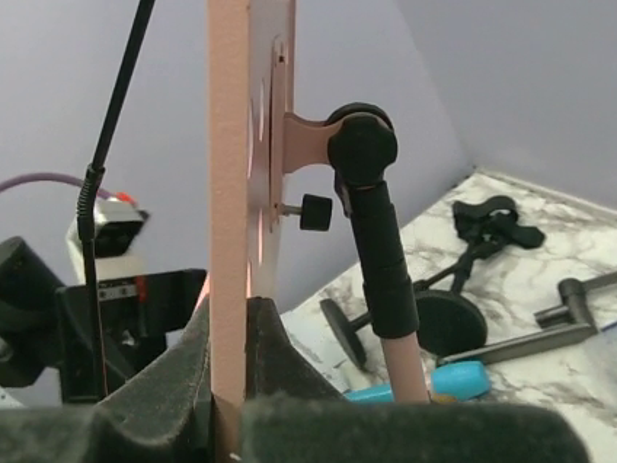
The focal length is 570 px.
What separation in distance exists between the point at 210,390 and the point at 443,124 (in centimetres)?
106.1

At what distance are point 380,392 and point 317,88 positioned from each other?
1.674 feet

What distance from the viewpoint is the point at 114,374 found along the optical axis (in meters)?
0.390

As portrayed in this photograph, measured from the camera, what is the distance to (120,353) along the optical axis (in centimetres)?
41.0

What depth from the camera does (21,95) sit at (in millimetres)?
790

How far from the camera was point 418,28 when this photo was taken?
97.8 cm

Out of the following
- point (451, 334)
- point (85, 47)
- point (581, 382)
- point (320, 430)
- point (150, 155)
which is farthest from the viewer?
point (150, 155)

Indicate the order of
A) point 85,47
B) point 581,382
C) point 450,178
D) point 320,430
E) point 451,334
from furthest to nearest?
point 450,178 > point 85,47 > point 451,334 > point 581,382 > point 320,430

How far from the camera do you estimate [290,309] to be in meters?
1.078

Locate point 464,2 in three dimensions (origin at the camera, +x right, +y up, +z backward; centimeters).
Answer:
(22.3, 32.8, -83.1)

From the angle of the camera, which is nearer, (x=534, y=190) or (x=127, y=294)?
(x=127, y=294)

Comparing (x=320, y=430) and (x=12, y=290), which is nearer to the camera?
(x=320, y=430)

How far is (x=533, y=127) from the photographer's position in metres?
0.895

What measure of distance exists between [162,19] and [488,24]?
47.3 cm

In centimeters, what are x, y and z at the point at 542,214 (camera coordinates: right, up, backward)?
(36.2, 2.6, -91.2)

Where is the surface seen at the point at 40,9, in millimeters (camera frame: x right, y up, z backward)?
(-374, 310, -765)

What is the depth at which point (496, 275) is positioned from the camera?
0.855 metres

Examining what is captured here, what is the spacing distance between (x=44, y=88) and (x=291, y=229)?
1.536 ft

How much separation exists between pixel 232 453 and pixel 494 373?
0.702 metres

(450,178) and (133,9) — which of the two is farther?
(450,178)

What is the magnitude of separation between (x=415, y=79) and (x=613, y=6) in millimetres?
429

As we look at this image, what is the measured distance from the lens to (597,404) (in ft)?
2.087

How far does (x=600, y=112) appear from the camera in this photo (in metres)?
0.754
